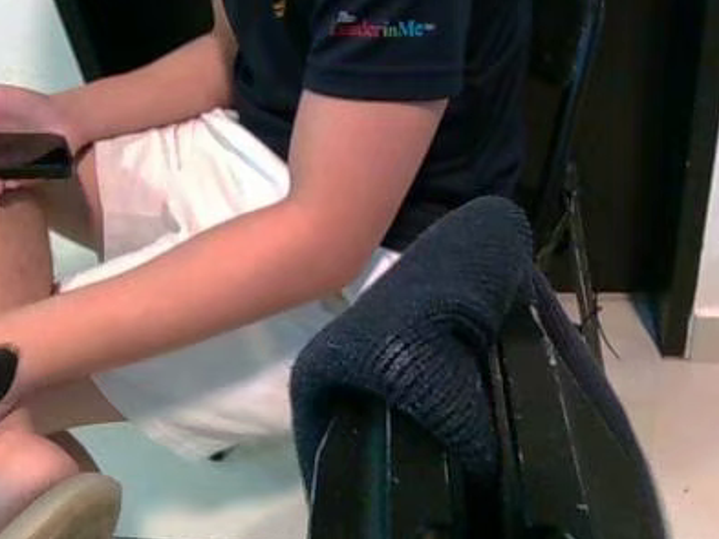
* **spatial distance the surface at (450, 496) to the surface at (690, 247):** 40.7 in
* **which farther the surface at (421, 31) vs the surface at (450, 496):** The surface at (421, 31)
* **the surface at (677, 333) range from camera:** 42.5 in
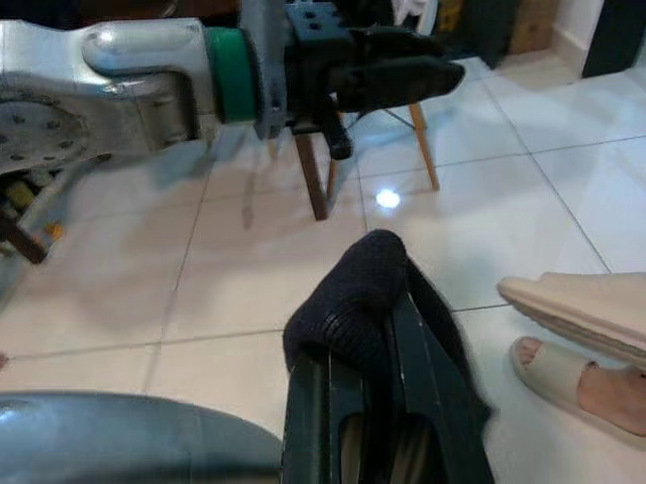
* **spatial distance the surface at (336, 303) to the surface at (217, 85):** 7.0 in
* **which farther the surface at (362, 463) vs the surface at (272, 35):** The surface at (272, 35)
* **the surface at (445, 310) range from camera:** 4.7 in
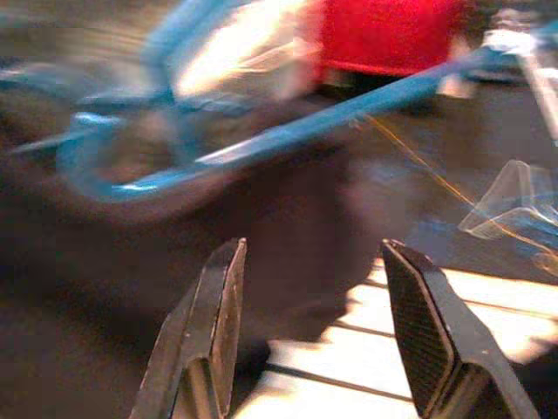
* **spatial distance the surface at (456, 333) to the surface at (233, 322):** 1.9 in
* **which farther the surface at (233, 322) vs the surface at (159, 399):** The surface at (233, 322)
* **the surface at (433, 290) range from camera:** 3.1 in
